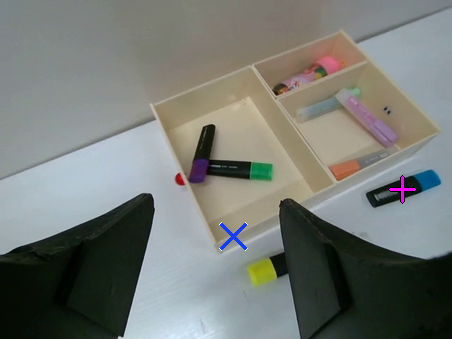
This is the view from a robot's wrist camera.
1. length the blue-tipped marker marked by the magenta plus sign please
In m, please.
0.11m
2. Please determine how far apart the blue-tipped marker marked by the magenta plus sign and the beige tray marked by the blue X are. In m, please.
0.26m
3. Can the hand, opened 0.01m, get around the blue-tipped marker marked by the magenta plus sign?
no
